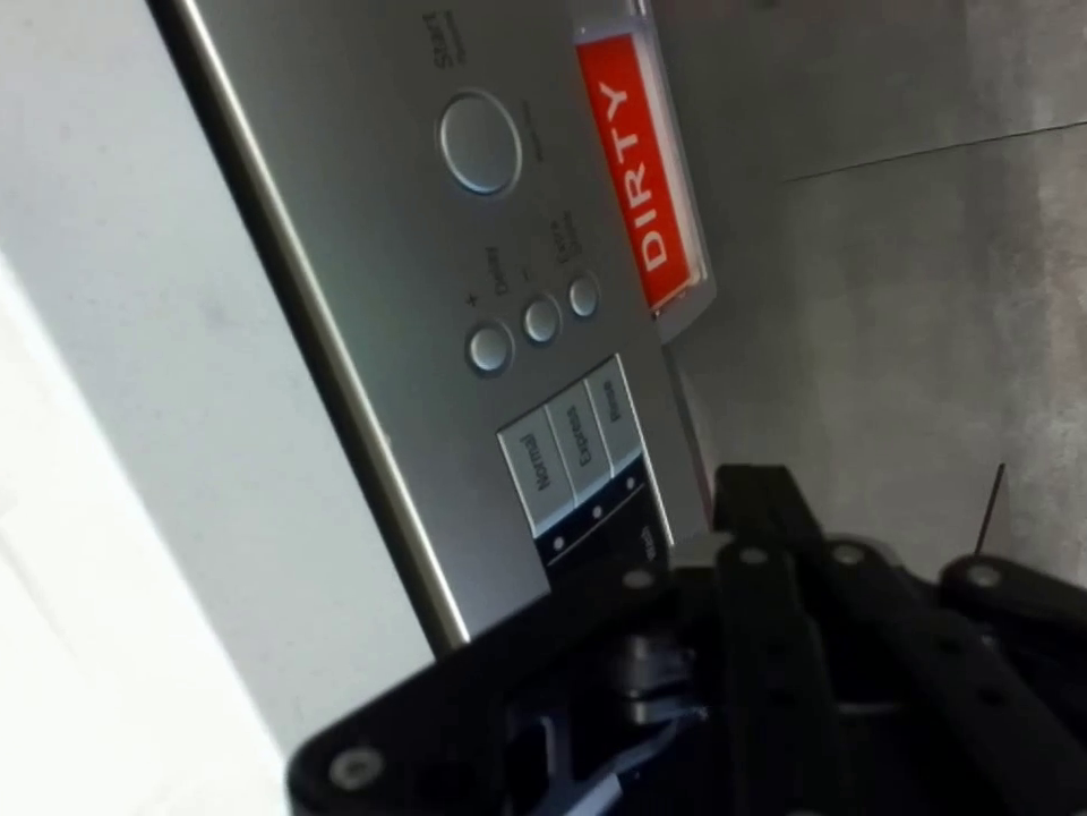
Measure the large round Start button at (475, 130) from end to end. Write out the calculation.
Real size: about 2.2 cm
Opposite edges: (463, 92), (497, 194)
Apparent size = sqrt((497 - 463)^2 + (194 - 92)^2) = 108 px
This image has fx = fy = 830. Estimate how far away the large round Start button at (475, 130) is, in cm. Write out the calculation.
Distance from the camera = focal length * real size / apparent size = 830 * 2.2 / 108 = 16.9 cm
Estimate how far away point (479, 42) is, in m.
0.180
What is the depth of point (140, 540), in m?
0.134
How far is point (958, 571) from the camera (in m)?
0.122
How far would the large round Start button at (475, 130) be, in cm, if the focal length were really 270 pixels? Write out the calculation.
Distance from the camera = focal length * real size / apparent size = 270 * 2.2 / 108 = 5.5 cm
